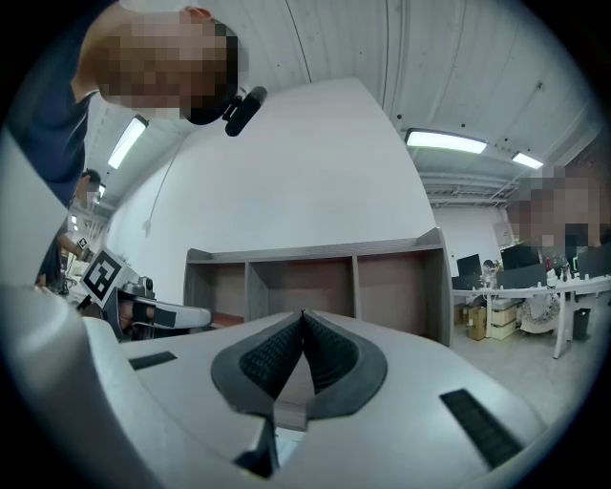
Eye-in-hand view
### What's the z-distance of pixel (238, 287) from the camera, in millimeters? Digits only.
543

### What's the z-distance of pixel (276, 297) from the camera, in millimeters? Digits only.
500

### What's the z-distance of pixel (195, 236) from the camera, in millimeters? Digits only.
677

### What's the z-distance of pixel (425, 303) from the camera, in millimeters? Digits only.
376

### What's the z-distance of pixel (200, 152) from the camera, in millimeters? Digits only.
952

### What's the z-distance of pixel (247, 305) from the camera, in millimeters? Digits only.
386

